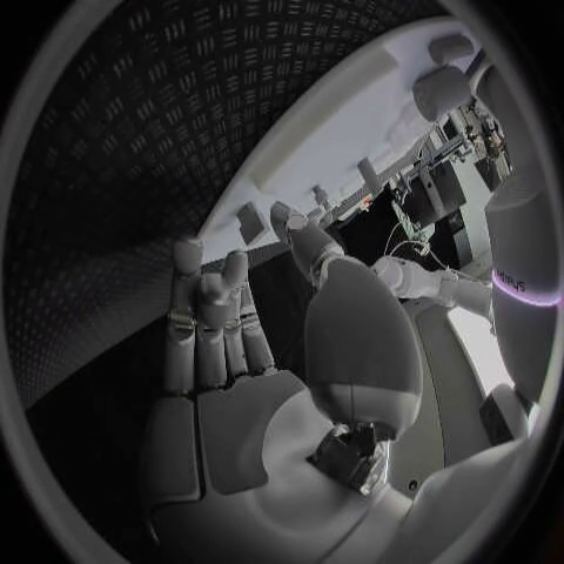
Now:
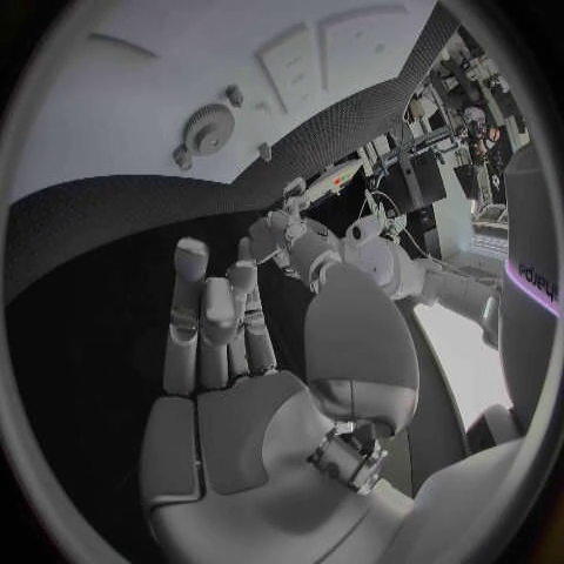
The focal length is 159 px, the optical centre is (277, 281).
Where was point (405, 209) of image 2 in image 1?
[431, 220]
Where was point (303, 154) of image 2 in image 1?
[346, 204]
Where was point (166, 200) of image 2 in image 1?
[267, 252]
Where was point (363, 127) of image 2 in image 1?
[388, 174]
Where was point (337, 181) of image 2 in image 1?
[366, 200]
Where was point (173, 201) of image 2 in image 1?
[269, 252]
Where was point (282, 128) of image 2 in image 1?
[339, 202]
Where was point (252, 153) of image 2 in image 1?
[319, 218]
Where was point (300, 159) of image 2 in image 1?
[343, 207]
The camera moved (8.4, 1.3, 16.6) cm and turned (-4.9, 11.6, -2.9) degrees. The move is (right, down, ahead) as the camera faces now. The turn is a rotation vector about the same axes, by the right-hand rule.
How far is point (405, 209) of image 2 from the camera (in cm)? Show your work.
Match in image 1: (431, 220)
Lens distortion: too large to triangulate
Depth ≈ 85.6 cm
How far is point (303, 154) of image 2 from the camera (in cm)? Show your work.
Match in image 1: (346, 204)
Lens distortion: too large to triangulate
Depth ≈ 37.0 cm
